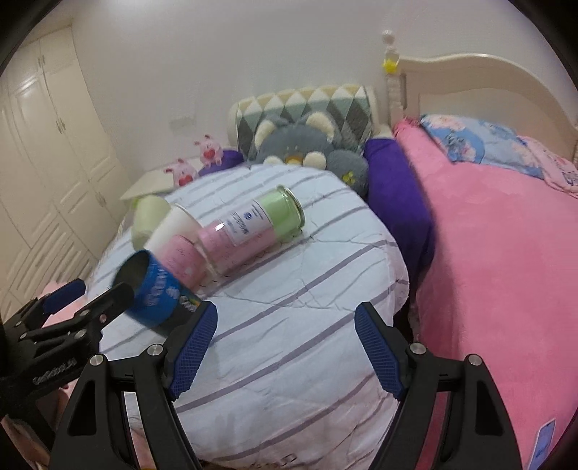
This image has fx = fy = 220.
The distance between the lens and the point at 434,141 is 715 mm.
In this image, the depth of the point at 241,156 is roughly 1036 mm.
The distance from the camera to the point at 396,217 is 515 mm.
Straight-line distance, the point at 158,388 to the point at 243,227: 215 mm.
